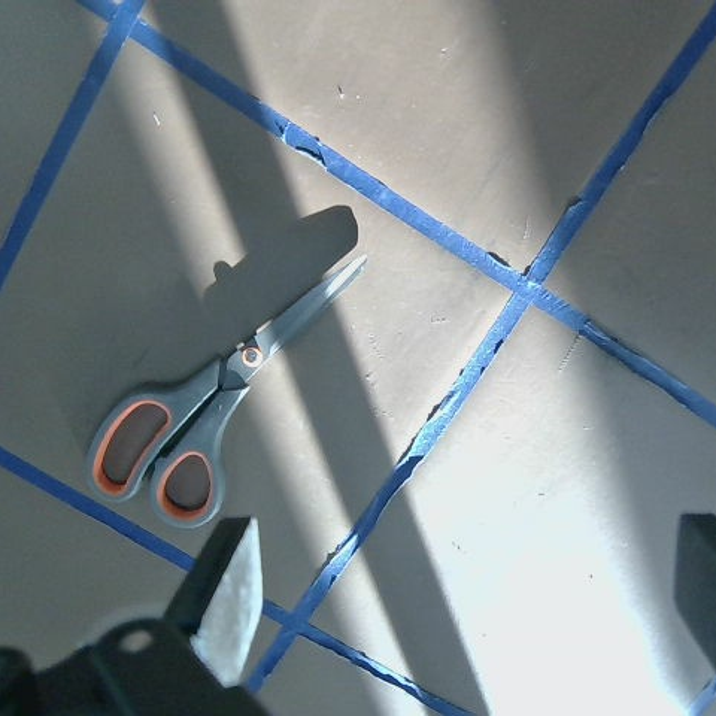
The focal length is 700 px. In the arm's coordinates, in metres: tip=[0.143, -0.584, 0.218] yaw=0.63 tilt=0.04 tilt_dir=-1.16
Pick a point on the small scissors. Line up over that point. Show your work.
Small scissors: at (163, 431)
Where the gripper would land: (450, 332)
Error right in the picture ≈ -0.152 m
Error up in the picture ≈ -0.049 m
Picture right, in the arm's axes = (cos(yaw), sin(yaw)) = (cos(0.63), sin(0.63)) = (0.808, 0.589)
Picture up, in the arm's axes = (-sin(yaw), cos(yaw)) = (-0.589, 0.808)
Move = error right · picture right + error up · picture up = -0.152 · (0.808, 0.589) + (-0.049) · (-0.589, 0.808) = (-0.094, -0.129) m
New position = tip + move = (0.143, -0.584) + (-0.094, -0.129) = (0.049, -0.713) m
Length of the move = √((-0.094)² + (-0.129)²) = 0.160 m
Lined up before moving (within 0.02 m)? 0.160 ≥ 0.02, so no
